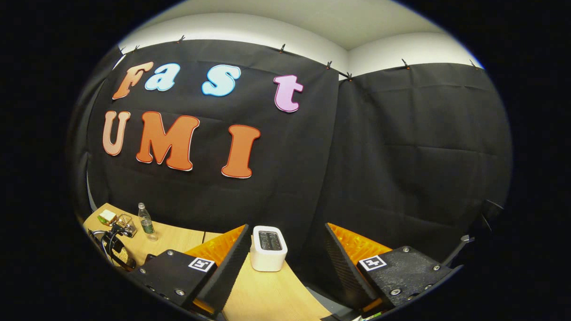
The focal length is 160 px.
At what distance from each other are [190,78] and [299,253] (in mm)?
1451

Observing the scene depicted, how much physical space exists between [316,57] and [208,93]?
174.0 cm

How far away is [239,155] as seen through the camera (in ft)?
2.224

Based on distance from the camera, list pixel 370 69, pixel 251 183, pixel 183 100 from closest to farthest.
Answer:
pixel 183 100 < pixel 251 183 < pixel 370 69

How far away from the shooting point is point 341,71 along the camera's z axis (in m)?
0.881

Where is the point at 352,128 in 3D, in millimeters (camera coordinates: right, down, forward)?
(389, -213, 799)

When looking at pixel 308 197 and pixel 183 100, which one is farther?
pixel 308 197

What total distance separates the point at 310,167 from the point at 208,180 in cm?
55.3

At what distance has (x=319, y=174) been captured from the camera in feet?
2.901

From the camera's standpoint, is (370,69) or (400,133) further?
(370,69)

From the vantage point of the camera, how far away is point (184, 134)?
1.791 feet

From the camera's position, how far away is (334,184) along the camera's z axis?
0.840 metres

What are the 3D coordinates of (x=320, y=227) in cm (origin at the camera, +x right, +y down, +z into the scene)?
(21.9, 48.6, 84.9)

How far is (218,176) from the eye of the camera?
2.171 feet

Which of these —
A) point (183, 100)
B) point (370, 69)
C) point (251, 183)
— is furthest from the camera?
point (370, 69)

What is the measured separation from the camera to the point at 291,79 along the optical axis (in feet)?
2.303

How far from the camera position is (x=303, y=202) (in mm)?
859

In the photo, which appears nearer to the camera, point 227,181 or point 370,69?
point 227,181

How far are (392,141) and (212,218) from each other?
102.9 cm

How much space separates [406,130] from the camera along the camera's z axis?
1.736ft

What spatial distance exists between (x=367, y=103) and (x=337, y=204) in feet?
2.266

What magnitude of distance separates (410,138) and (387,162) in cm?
18.3

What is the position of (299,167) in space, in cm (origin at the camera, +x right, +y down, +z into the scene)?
(7.9, 4.1, 82.3)
